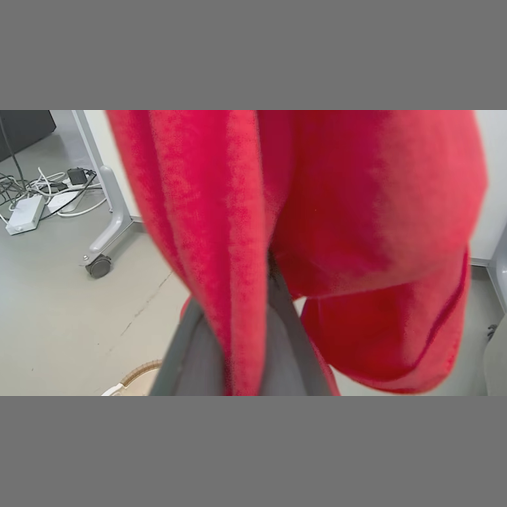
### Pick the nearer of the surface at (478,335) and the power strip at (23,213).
the surface at (478,335)

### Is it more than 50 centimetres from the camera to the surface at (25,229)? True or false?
true

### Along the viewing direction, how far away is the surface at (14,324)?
~77.5 centimetres

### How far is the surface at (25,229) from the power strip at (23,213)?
~7.9 centimetres

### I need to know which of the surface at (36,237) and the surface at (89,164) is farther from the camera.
the surface at (89,164)

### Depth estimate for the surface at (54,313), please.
~79.5 centimetres

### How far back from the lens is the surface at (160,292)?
~81.0 centimetres

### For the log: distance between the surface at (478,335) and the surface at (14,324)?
~104.8 centimetres

